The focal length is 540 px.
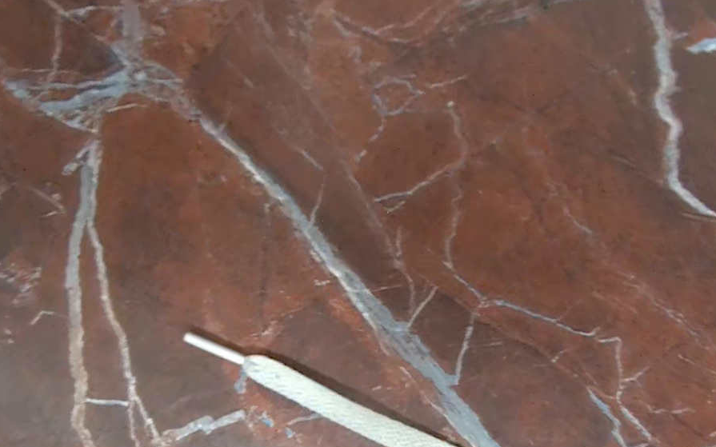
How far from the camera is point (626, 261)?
0.155 meters

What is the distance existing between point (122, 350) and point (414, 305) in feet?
0.289

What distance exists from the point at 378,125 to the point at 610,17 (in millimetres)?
73

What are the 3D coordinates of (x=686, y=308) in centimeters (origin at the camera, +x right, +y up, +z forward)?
(10.0, -2.4, 15.3)

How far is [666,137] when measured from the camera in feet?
0.512

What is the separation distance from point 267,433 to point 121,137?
0.299 ft

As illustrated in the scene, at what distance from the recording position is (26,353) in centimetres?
16.6

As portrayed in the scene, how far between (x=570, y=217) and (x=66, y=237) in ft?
0.487

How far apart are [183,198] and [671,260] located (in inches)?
5.73

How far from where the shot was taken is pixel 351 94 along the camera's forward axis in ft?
0.535

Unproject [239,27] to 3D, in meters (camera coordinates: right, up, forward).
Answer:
(-0.033, 0.050, 0.166)

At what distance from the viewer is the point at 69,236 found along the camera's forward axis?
16.7 cm

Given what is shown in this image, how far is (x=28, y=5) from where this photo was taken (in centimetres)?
17.0

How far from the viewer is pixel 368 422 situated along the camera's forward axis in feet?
0.511

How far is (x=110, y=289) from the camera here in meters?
0.165

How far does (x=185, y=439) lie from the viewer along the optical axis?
0.162 meters

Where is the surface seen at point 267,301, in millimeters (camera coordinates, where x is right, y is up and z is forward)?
(-26, -23, 162)

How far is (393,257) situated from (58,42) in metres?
0.110
